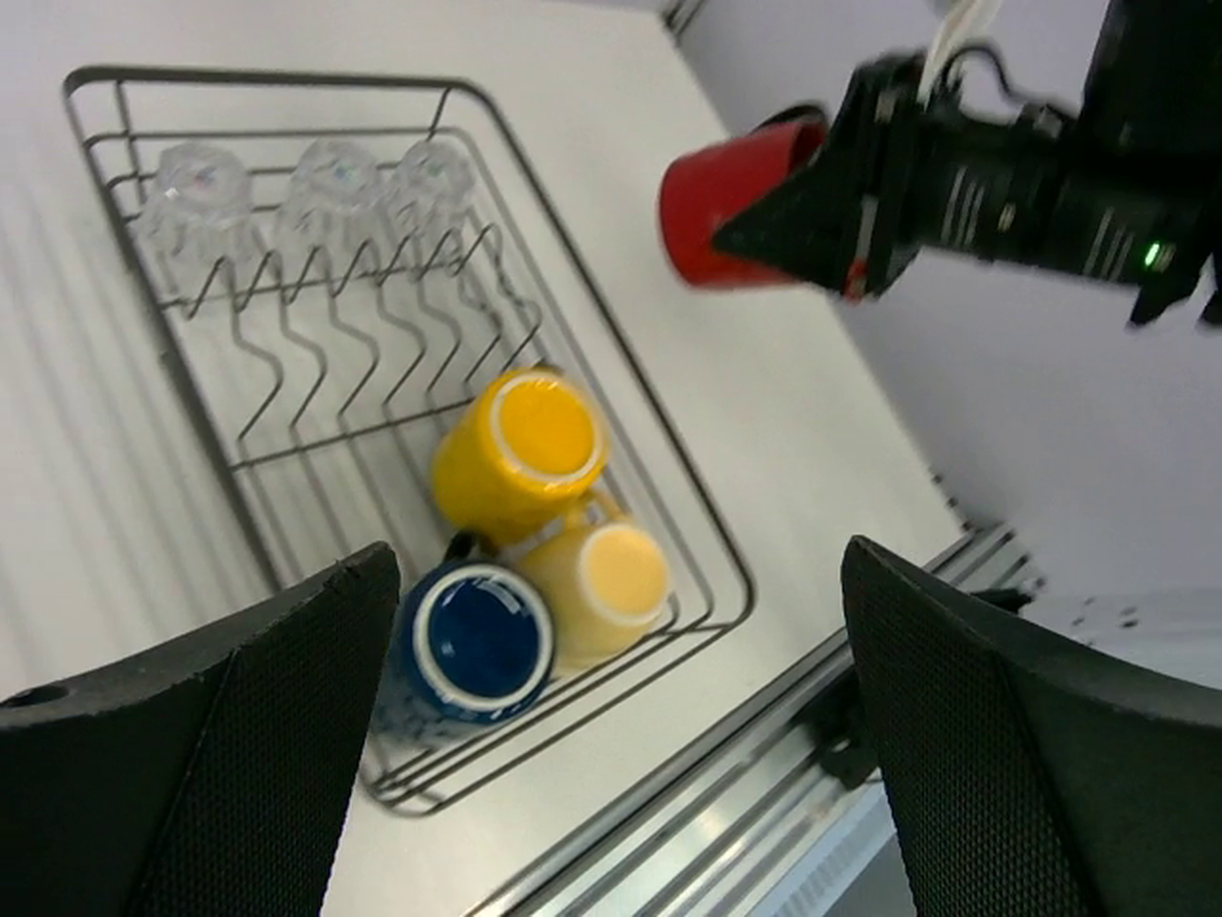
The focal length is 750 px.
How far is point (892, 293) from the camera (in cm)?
84.2
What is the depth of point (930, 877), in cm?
10.5
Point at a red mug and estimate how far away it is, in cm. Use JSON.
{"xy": [718, 180], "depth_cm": 42.3}
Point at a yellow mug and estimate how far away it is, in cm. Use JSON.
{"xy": [524, 453], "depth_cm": 41.5}
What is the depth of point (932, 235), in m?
0.33
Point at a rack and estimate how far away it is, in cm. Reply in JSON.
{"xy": [308, 428], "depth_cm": 46.8}
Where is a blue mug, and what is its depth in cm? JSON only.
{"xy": [472, 640], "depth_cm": 35.9}
